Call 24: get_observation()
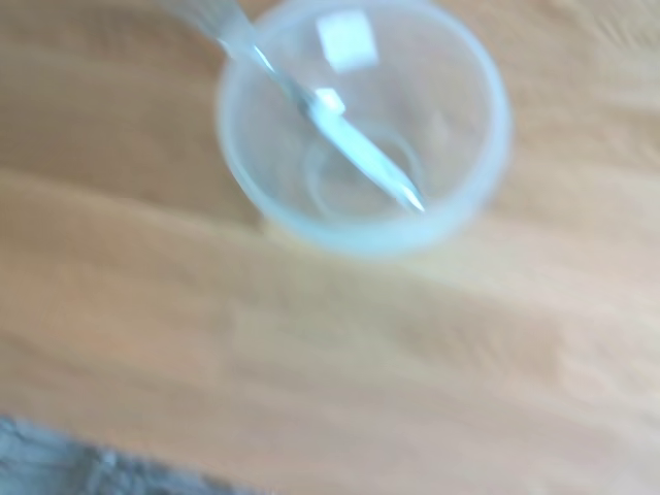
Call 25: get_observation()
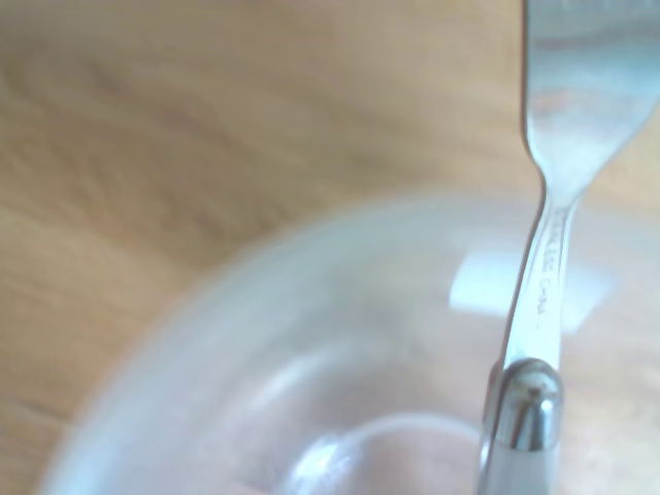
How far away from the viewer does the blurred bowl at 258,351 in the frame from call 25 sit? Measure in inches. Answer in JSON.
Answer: {"value_in": 7.8}
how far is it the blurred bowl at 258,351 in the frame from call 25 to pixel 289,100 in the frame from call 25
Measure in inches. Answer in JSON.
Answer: {"value_in": 3.4}
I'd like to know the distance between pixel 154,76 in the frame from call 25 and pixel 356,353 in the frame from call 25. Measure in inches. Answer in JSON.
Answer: {"value_in": 4.5}
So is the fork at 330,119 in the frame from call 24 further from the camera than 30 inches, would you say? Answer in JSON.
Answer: {"value": false}
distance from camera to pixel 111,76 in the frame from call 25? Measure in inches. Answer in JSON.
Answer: {"value_in": 8.2}
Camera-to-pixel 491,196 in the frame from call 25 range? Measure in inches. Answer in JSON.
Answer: {"value_in": 8.3}
